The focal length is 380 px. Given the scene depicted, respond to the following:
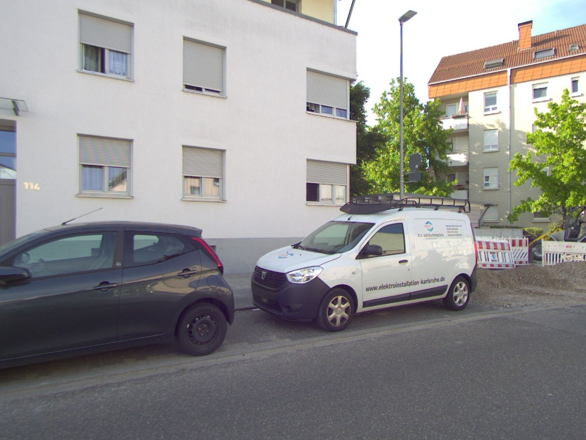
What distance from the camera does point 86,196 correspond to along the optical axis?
870 cm

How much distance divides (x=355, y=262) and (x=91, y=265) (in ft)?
11.3

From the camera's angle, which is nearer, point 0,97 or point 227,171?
point 0,97

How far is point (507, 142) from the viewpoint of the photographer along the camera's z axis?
28.3m

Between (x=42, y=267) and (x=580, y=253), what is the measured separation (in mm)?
14660

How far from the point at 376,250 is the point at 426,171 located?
27673mm

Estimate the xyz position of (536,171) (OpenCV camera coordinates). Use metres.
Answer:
(15.06, -2.89, 23.62)

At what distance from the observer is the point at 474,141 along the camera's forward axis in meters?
29.5

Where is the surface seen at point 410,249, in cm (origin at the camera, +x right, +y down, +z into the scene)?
(193, 47, 627)

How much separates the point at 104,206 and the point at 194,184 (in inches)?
92.1

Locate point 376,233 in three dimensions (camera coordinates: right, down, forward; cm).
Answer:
(136, 21, 621)

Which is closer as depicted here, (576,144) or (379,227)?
(379,227)

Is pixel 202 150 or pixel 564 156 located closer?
pixel 202 150

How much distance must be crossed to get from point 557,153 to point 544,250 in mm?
15512

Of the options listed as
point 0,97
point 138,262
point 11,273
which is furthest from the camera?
point 0,97

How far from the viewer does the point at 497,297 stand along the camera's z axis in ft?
25.4

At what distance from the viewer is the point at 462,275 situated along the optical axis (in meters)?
7.03

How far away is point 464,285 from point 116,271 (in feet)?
19.5

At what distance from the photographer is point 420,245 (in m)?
6.39

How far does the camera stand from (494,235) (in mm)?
13347

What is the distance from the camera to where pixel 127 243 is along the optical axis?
4.02m

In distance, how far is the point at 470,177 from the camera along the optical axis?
2963cm

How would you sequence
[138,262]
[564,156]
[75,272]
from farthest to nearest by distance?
1. [564,156]
2. [138,262]
3. [75,272]
